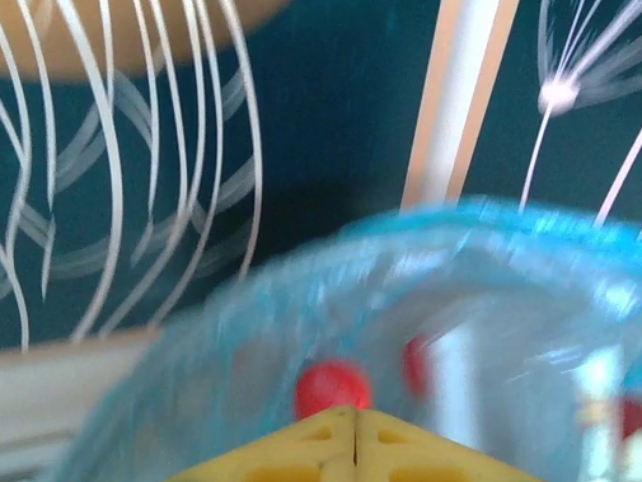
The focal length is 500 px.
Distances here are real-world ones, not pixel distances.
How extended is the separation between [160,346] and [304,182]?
0.16 meters

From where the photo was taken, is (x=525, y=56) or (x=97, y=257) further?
(x=97, y=257)

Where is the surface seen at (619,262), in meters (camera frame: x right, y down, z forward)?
(0.111, 0.008, 0.179)

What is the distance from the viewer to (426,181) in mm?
323

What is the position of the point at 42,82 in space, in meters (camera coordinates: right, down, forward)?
(-0.122, -0.070, 0.227)

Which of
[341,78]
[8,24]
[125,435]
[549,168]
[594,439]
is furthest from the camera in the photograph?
[549,168]

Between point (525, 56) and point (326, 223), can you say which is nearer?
point (525, 56)

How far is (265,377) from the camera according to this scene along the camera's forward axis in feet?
0.64

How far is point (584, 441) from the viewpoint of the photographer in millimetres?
179

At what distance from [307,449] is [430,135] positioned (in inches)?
9.87

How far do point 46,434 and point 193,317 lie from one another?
350 millimetres

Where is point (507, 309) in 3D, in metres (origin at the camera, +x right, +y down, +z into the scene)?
(0.077, 0.028, 0.201)

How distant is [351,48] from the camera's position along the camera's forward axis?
247 millimetres

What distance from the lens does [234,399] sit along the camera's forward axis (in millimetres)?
186

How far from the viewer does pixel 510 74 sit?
0.912 ft

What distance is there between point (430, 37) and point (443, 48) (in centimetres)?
1.1

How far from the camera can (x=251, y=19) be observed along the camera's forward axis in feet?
0.74

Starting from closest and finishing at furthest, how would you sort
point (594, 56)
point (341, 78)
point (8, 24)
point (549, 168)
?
point (8, 24)
point (341, 78)
point (594, 56)
point (549, 168)

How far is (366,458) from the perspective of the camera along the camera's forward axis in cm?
7.0

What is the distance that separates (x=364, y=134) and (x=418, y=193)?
67mm

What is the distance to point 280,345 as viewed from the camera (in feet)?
0.63

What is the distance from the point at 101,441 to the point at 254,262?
0.20 meters

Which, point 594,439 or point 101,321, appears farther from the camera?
point 101,321
